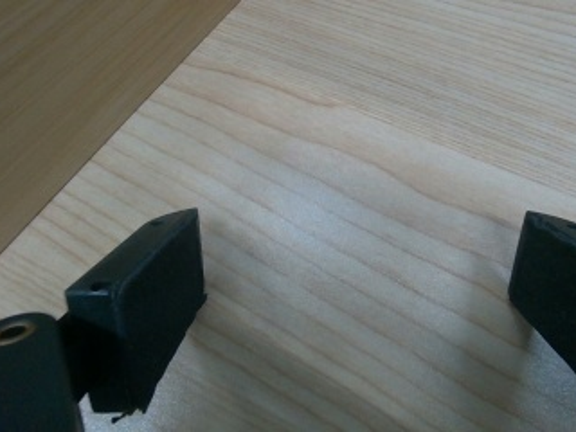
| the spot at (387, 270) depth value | 5.4 in |
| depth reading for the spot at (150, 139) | 7.1 in |
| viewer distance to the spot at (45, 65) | 6.0 in |
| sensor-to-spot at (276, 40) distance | 7.8 in |
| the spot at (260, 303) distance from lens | 5.5 in |
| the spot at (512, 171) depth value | 5.8 in |
